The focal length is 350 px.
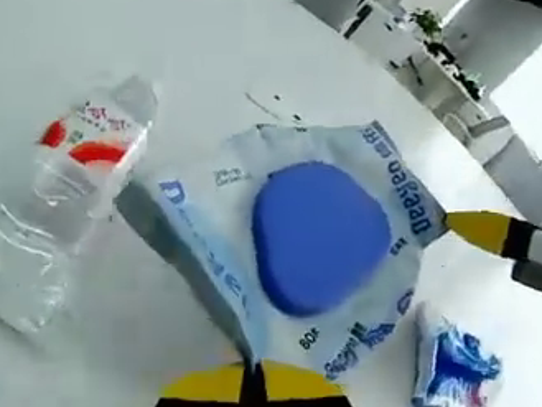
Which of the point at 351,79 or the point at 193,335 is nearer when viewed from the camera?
the point at 193,335

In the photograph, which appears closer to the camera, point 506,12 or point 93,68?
point 93,68

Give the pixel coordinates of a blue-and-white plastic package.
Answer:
[210, 229]

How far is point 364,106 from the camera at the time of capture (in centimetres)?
55.9

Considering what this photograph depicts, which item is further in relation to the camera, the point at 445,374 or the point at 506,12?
the point at 506,12

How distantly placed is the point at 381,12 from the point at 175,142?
2928mm

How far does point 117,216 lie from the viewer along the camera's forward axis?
0.192 meters

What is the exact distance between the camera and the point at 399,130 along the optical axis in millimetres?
597

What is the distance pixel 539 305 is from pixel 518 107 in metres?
3.503

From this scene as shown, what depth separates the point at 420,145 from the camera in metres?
0.627

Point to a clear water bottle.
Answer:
(63, 213)

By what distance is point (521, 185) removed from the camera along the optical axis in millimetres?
1168

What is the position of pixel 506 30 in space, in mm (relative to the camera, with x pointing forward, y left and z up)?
(3735, -3451, 2505)

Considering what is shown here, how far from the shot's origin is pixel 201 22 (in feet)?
1.360

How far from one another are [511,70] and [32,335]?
4.884 meters

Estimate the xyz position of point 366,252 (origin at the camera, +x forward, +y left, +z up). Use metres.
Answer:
(0.184, -0.052, -0.027)

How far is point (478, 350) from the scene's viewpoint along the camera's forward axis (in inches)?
12.27

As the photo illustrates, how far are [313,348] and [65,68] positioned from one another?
272mm

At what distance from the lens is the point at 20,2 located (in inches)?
9.64
